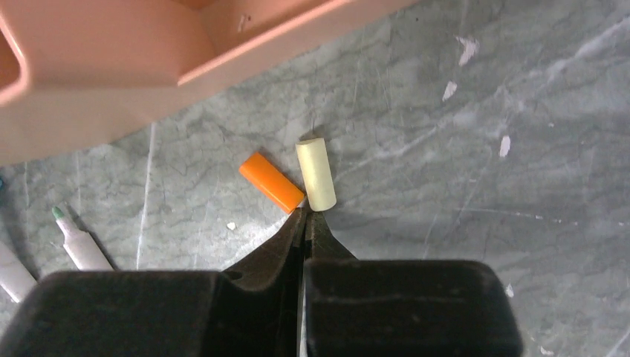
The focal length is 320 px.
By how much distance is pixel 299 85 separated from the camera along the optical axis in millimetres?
138

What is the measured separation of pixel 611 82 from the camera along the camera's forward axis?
0.383 ft

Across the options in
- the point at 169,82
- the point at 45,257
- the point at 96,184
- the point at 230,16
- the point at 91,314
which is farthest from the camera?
the point at 45,257

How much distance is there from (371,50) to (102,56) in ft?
0.304

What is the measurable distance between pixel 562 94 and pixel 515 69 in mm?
20

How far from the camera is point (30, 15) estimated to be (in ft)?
0.200

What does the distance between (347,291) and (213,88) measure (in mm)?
121

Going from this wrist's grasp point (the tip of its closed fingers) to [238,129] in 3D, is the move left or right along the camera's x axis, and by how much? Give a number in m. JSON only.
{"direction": "left", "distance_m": 0.032}

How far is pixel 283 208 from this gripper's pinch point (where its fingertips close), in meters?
0.012

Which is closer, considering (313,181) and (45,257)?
(313,181)

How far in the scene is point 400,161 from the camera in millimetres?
139

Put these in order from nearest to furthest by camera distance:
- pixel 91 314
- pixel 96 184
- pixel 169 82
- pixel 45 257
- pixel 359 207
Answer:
pixel 91 314, pixel 169 82, pixel 359 207, pixel 96 184, pixel 45 257

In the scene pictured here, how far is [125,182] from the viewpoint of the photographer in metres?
0.168

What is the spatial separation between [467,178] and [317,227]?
0.223 ft

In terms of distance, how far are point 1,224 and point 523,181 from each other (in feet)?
0.932

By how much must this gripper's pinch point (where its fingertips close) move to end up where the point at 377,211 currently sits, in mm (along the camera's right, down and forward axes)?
(32, -3, -3)

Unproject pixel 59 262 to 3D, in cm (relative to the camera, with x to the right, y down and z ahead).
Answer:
(-15.8, 5.1, 19.3)

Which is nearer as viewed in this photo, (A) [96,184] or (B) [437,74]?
(B) [437,74]

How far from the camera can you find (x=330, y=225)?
0.153m

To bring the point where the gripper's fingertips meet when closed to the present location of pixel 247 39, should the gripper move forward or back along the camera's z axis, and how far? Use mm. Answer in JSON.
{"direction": "back", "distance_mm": 24}

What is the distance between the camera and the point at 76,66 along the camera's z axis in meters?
0.067

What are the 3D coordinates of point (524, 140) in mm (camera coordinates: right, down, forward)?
(81, -14, 127)

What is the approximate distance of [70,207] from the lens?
180 millimetres

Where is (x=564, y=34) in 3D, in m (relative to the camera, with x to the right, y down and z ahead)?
(0.088, -0.052, 0.115)

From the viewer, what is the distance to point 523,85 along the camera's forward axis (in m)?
0.122

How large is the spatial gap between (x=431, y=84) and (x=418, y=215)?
0.184ft

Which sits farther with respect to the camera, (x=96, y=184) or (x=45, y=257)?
(x=45, y=257)
